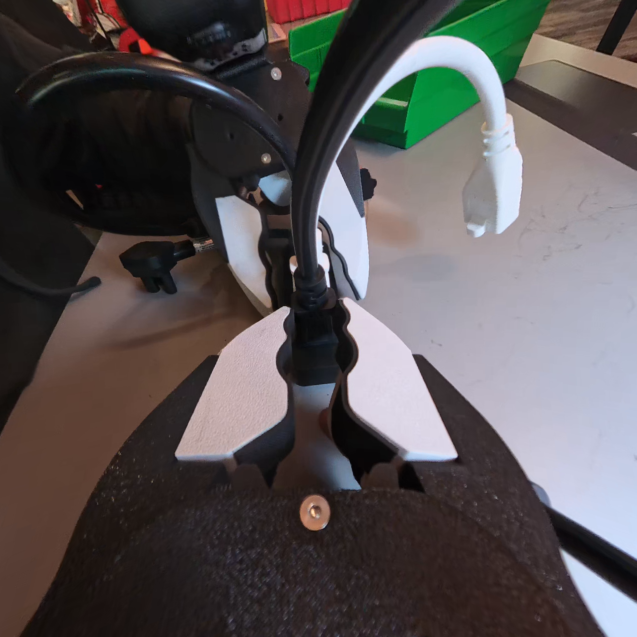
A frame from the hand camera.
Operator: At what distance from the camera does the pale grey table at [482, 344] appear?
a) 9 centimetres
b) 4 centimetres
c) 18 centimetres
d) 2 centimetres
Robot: c
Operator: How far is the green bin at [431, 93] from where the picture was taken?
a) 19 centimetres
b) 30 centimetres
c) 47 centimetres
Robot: b
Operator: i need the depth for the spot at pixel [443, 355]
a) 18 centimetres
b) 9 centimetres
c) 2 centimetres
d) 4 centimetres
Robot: a
